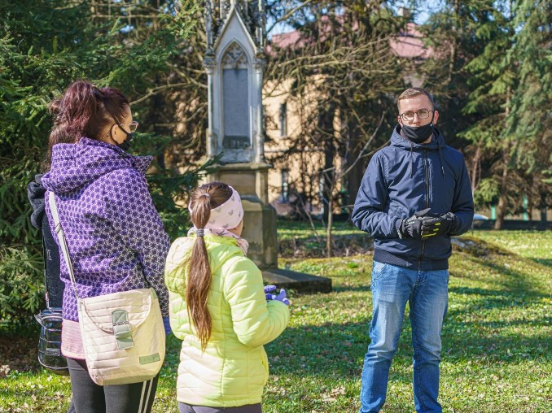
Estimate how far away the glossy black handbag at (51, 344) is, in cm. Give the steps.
Edges: (47, 307), (55, 372)
Actual size: about 31.9 cm
Size in pixels = sqrt((55 - 47)^2 + (372 - 307)^2) = 65 px
Focal length: about 830 px
Depth = focal length * actual size / size in pixels = 830 * 31.9 / 65 = 407.3 cm
